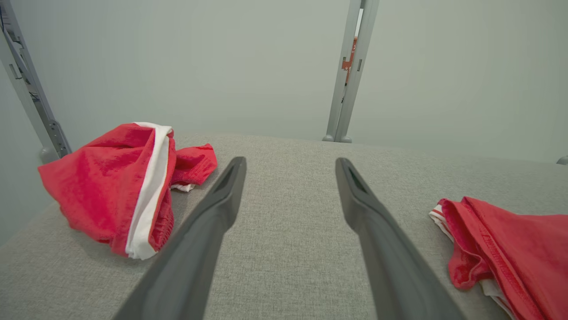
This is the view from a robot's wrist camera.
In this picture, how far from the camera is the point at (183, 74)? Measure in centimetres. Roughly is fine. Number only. 67
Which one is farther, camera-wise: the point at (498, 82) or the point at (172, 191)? point at (498, 82)
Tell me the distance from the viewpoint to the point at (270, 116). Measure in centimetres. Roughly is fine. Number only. 74
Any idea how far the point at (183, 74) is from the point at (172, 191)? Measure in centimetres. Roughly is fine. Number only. 52
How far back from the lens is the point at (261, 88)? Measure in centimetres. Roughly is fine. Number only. 69
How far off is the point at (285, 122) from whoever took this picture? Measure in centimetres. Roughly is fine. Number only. 75
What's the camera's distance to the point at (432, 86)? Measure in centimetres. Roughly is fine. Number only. 68
